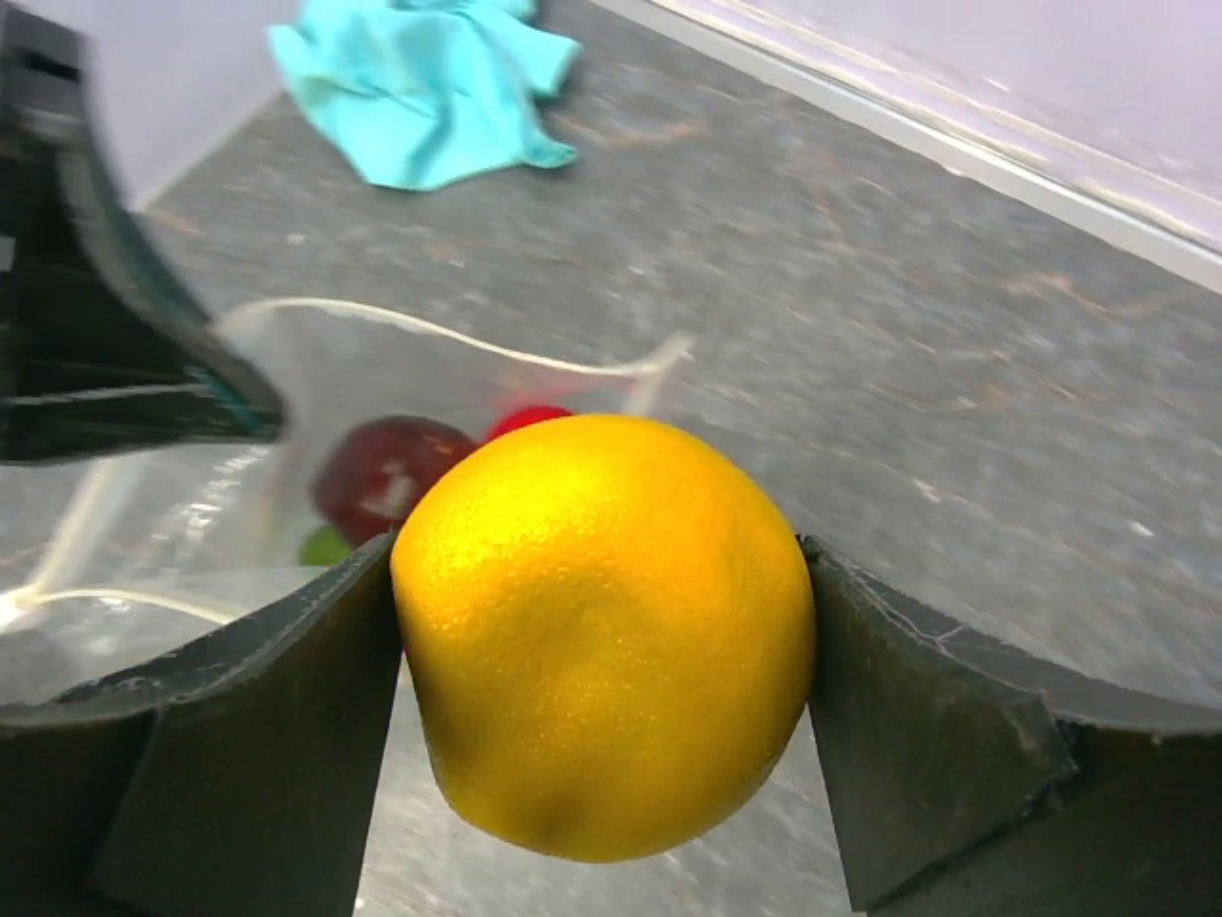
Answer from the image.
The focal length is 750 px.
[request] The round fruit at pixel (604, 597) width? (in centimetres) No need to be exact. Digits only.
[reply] 6
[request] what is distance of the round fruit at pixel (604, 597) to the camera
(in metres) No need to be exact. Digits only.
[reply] 0.11
